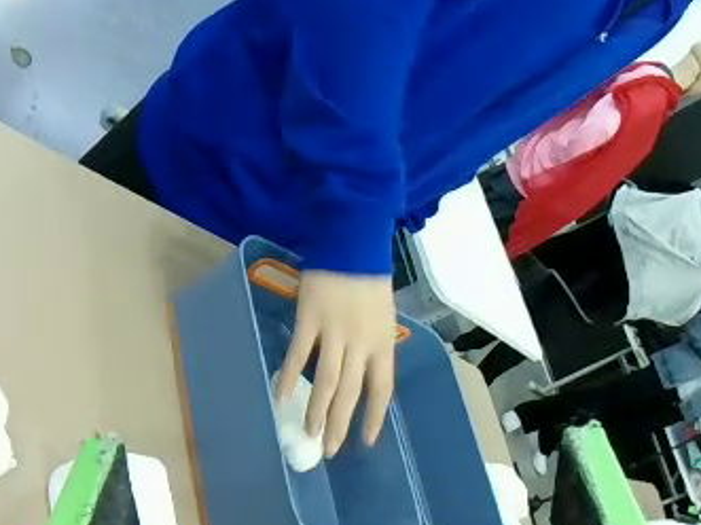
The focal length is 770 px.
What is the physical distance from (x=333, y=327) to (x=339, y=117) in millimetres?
169

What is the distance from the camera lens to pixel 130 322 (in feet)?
2.047

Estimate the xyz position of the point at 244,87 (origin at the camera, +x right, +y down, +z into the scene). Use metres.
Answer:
(-0.108, -0.178, 0.768)

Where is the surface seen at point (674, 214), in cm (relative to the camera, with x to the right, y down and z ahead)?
(141.6, -20.4, 316.4)

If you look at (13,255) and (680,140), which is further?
(680,140)

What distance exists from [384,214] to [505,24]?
0.216 metres

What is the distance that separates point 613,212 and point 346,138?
2855 millimetres

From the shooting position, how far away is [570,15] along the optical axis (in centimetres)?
67.5

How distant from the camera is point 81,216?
62.5 cm

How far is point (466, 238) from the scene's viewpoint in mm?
1757

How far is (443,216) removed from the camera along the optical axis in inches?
65.69

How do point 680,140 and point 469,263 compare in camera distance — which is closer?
point 469,263

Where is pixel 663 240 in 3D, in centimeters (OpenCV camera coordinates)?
(135.7, -9.2, 315.1)

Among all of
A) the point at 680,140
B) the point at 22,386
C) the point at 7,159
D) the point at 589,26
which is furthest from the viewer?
the point at 680,140

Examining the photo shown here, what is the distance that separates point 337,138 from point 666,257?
114.60 inches

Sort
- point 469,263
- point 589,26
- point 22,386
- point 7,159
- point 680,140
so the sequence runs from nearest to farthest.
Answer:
point 22,386 < point 7,159 < point 589,26 < point 469,263 < point 680,140

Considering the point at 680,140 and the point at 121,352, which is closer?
the point at 121,352

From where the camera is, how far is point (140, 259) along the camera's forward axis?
67.1 cm

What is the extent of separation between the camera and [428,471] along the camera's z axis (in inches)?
35.90

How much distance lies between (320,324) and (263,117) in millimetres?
256

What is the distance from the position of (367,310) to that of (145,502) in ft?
0.830

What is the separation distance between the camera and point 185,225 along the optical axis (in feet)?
2.477

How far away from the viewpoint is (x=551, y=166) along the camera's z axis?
2.558 m
